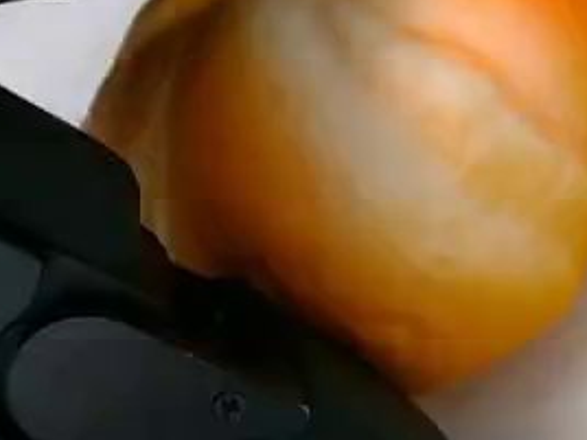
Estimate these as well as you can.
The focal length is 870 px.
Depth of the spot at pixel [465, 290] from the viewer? Maybe 0.098m.
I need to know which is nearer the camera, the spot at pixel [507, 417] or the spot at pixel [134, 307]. I'd say the spot at pixel [134, 307].
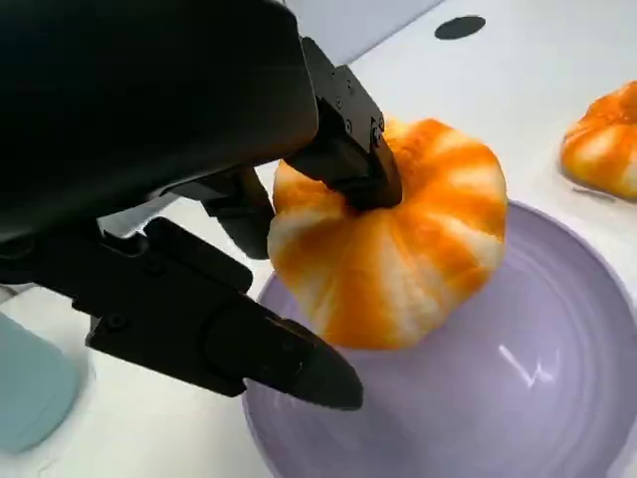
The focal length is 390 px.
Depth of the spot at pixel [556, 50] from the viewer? Maybe 0.352m.
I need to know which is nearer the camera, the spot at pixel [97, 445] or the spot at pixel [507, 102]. I'd say the spot at pixel [97, 445].
